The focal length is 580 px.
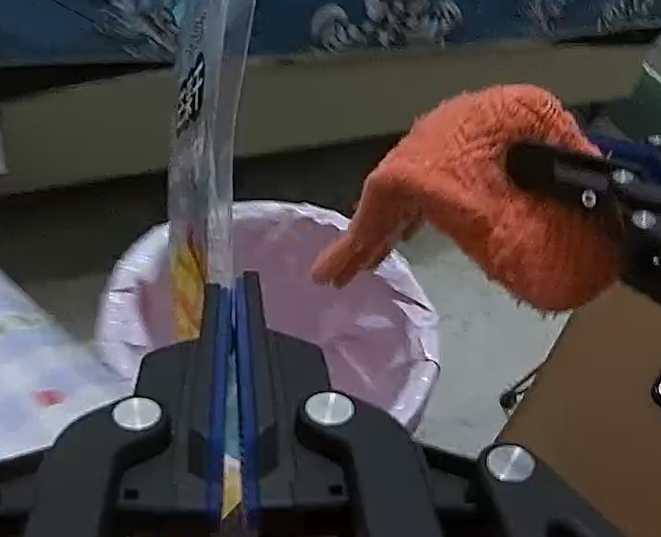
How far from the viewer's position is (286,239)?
557 millimetres

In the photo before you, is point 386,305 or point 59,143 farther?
point 59,143

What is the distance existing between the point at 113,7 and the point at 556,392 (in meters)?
0.543

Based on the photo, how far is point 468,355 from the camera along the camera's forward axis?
2.696 feet

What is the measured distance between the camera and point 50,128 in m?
0.602

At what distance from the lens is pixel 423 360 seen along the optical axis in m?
0.467

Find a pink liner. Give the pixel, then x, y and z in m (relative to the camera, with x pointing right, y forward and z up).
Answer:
[379,326], at (0.047, 0.548, -0.056)

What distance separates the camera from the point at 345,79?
2.502ft

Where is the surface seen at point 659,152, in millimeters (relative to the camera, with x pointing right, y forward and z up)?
(116, 174, 34)

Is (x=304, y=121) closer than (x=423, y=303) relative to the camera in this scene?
No

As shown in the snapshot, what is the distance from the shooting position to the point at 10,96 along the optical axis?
1.789ft

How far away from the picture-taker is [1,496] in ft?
0.218

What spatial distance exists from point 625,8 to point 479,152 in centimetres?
95.0

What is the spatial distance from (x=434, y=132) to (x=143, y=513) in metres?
0.166

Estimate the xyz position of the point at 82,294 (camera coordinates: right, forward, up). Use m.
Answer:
(-0.336, 0.742, -0.043)

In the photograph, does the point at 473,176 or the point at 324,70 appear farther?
the point at 324,70

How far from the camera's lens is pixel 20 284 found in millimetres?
724

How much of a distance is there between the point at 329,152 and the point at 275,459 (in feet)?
3.253

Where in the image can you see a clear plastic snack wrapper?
(216, 109)
